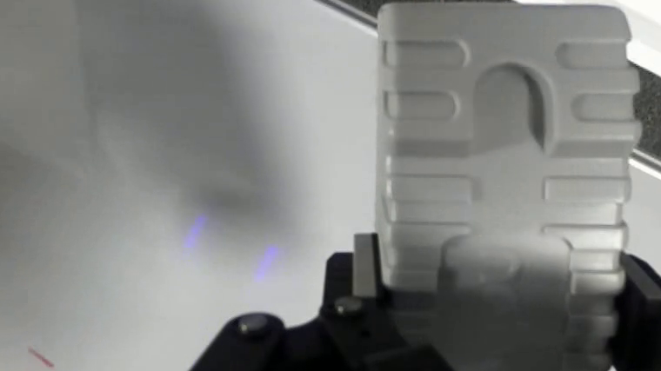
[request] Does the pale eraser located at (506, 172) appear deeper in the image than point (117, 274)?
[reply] no
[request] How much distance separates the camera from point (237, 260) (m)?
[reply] 0.401
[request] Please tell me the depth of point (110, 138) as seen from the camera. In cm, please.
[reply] 42.1
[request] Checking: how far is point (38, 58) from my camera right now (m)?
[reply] 0.435
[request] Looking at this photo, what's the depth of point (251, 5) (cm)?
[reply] 50.1
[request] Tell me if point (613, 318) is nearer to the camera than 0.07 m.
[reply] no
